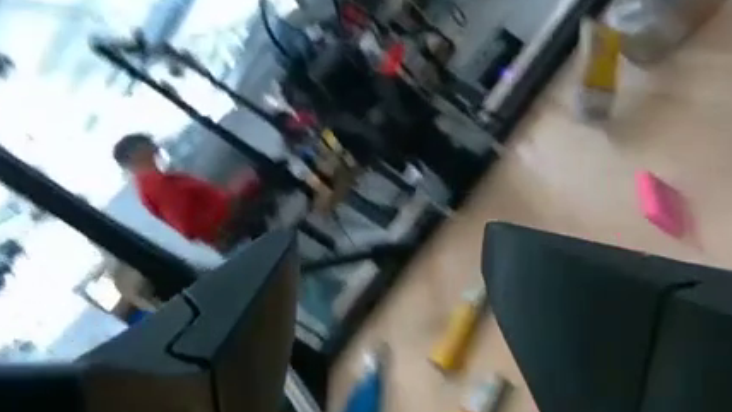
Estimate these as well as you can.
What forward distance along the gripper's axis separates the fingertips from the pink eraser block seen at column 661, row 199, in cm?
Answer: Around 24.1 cm forward.
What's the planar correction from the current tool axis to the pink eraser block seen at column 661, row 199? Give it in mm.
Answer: It's 201 mm to the right and 103 mm down in the gripper's frame.
